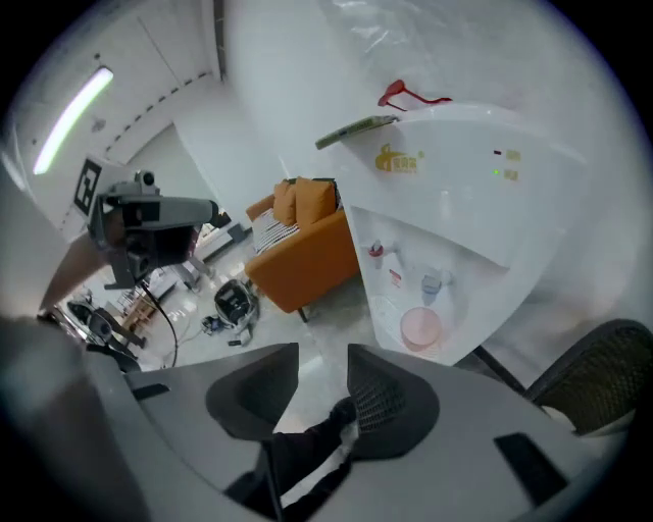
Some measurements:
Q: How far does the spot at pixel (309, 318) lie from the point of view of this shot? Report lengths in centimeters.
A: Maybe 100.2 cm.
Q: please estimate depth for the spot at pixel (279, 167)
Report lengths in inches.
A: Somewhere near 70.4 in.
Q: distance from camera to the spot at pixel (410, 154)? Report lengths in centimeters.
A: Depth: 10.6 cm.
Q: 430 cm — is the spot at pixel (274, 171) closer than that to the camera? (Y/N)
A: Y
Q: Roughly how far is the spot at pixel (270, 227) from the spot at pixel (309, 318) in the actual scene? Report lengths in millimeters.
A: They're about 933 mm apart.
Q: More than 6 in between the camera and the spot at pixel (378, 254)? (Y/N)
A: Y
